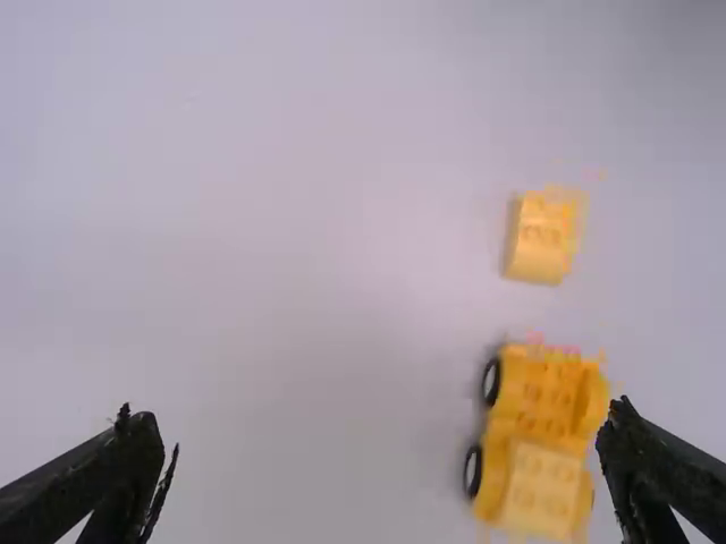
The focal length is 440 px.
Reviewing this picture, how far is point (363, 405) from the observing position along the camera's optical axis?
252 mm

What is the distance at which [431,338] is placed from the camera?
255 mm

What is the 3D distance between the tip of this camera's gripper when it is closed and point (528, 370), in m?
0.158

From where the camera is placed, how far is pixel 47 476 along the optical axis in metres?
0.068

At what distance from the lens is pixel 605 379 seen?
22.7 centimetres

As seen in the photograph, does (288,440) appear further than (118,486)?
Yes

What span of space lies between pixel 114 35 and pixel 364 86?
162 millimetres

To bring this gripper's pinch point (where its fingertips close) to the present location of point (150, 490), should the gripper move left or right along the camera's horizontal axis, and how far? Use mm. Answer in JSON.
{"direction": "left", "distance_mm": 44}

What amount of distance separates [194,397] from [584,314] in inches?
9.06

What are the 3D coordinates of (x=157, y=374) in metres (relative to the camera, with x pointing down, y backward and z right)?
(0.057, -0.255, -0.125)

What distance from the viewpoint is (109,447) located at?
7.6 cm

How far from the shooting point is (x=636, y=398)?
250mm

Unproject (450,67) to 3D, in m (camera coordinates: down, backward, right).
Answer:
(-0.128, -0.269, 0.048)

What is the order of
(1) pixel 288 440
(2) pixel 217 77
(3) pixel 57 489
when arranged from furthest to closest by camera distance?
(2) pixel 217 77
(1) pixel 288 440
(3) pixel 57 489

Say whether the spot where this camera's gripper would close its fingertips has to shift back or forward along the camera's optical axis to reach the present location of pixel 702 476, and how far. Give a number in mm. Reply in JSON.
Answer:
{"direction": "back", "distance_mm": 27}

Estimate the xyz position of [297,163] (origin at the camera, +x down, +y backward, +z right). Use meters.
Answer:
(-0.067, -0.265, -0.045)

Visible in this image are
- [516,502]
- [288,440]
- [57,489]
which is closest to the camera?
[57,489]

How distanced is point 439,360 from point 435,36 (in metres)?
0.197

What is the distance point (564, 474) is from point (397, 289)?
126 millimetres

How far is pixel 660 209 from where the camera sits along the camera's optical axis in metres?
0.259

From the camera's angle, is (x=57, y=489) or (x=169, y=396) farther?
(x=169, y=396)

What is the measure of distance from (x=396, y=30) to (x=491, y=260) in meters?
0.154

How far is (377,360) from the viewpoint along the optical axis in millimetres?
254

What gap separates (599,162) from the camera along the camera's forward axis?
26.2 cm

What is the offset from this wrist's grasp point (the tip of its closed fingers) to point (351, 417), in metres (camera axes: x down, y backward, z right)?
(0.046, -0.157, -0.013)

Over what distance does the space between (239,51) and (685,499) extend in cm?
29.9
